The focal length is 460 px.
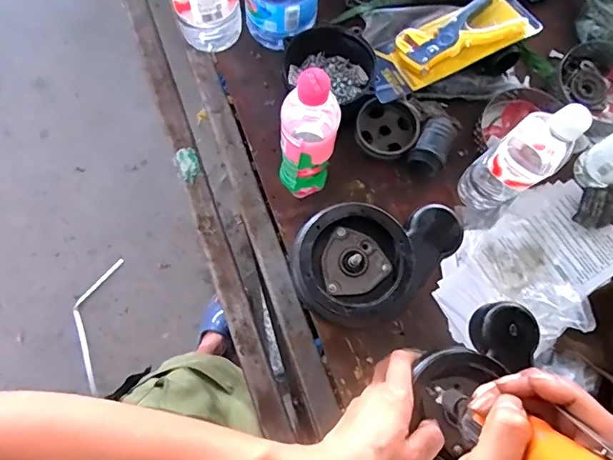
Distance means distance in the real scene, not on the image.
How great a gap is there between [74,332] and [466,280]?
1.180m

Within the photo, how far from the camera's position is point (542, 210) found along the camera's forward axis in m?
0.653

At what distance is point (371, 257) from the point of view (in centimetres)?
45.7

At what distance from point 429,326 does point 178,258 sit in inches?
39.25

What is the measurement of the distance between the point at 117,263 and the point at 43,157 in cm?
43.2

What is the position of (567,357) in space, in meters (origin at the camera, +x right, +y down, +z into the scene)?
(0.327, 0.159, 0.573)

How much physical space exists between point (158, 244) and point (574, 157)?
1.157 meters

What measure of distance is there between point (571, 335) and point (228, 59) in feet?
2.016

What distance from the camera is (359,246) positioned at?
45.7 cm

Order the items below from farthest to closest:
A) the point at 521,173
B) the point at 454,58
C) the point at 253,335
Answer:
the point at 454,58, the point at 253,335, the point at 521,173

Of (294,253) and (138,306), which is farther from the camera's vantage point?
(138,306)

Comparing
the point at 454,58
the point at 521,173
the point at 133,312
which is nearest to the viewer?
the point at 521,173

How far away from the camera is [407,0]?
725 mm

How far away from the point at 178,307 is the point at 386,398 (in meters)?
1.115

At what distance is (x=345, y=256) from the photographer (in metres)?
0.452

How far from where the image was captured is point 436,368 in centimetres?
41.2

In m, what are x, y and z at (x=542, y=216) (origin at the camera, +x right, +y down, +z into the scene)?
(0.335, -0.020, 0.650)

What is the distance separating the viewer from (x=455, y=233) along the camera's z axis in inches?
17.67

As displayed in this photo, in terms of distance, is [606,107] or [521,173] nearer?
[521,173]

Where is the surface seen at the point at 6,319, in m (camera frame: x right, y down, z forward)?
(-0.874, 0.261, 1.335)

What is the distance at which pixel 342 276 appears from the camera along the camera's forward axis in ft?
1.474

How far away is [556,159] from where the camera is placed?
1.675 feet

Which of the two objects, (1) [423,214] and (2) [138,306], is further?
(2) [138,306]
